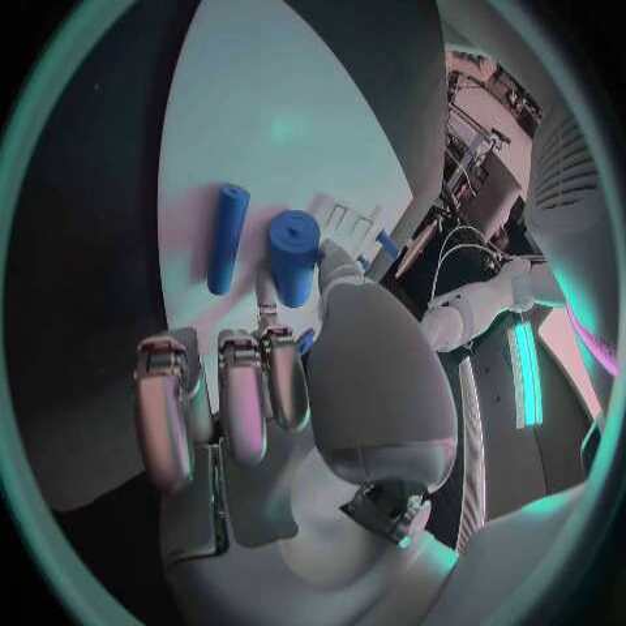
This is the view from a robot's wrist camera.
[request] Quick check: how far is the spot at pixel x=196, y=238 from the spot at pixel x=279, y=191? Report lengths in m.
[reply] It comes to 0.053 metres.
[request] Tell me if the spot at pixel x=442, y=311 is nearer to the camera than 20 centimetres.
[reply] no
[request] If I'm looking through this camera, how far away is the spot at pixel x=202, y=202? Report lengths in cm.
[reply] It's roughly 6.8 centimetres from the lens.
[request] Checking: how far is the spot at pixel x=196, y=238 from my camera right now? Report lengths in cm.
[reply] 7.7 centimetres.
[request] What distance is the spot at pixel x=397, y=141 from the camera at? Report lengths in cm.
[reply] 13.7 centimetres or so.
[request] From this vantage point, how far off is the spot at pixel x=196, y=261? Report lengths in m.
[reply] About 0.085 metres.
